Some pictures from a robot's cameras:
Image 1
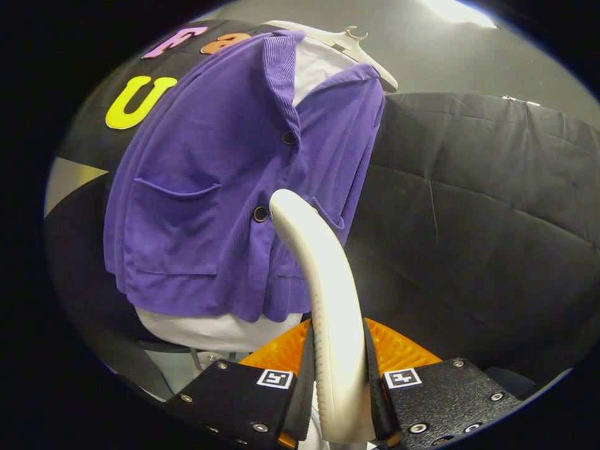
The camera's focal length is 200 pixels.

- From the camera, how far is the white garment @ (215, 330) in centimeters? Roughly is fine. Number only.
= 19
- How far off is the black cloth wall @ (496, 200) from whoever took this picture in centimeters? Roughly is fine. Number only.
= 38
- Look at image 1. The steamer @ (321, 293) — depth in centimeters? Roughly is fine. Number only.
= 11
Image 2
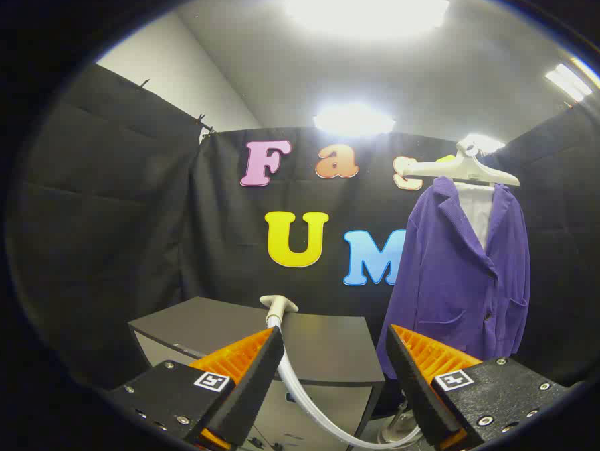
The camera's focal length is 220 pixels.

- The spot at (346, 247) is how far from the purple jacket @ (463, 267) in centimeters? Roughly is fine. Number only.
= 65
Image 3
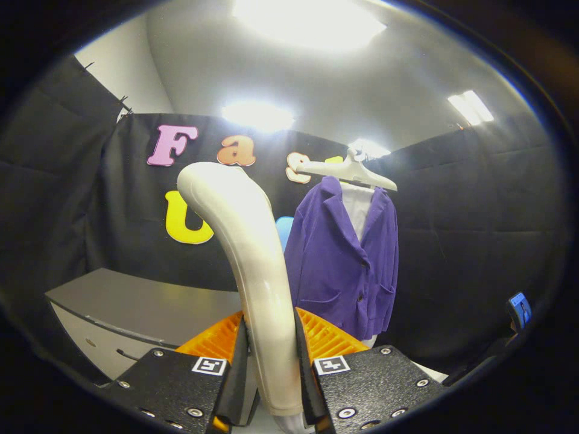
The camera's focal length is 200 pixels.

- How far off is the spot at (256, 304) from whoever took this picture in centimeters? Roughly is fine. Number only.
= 10
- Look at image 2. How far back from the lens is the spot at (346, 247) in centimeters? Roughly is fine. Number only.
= 102
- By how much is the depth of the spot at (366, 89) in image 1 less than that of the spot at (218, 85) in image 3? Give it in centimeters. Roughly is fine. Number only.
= 142
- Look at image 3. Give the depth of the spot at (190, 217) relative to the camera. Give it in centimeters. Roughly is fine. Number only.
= 83
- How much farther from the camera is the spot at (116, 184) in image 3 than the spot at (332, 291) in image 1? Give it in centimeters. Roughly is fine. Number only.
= 57
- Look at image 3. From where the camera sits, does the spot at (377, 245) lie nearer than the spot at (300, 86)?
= yes
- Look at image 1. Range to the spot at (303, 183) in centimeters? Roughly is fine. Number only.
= 23
